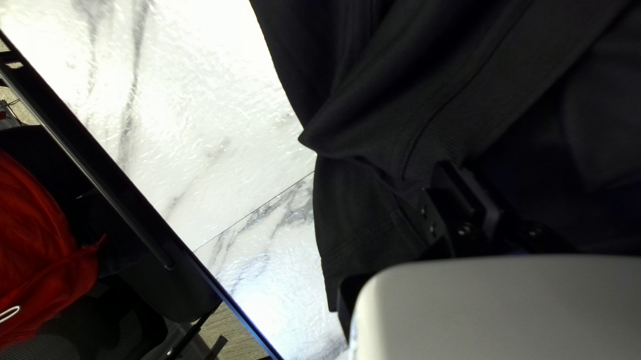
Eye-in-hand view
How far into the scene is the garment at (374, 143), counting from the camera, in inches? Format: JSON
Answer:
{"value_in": 7}
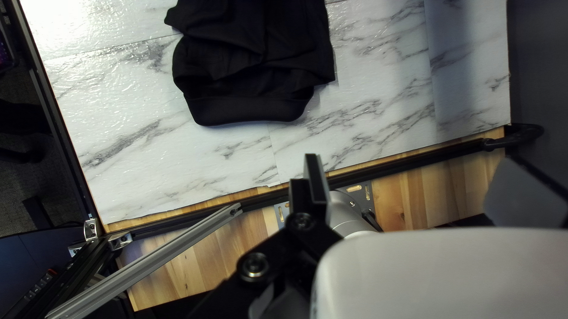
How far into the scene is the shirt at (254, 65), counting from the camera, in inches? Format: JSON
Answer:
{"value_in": 19}
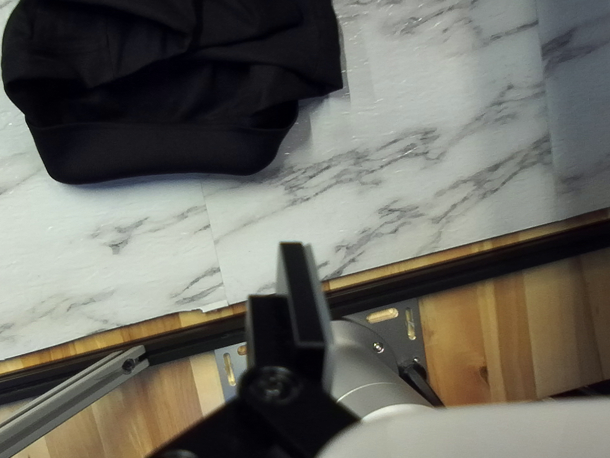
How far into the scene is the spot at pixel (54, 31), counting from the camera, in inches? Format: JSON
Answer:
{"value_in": 18}
